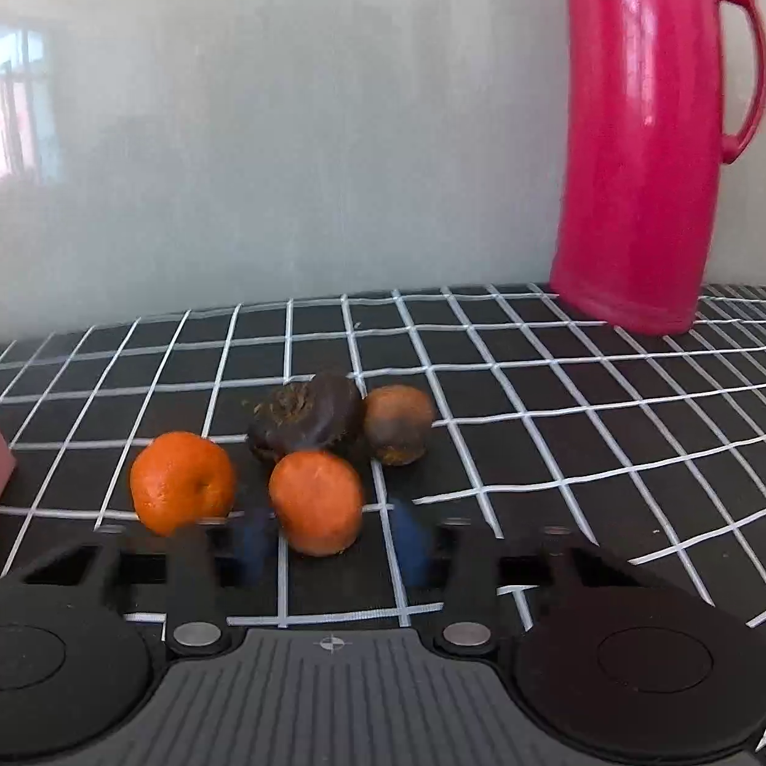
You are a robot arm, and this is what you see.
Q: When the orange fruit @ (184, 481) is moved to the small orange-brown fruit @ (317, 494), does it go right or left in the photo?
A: right
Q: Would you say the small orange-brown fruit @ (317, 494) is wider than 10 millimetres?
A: yes
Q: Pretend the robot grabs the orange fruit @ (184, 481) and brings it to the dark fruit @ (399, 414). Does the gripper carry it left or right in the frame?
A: right
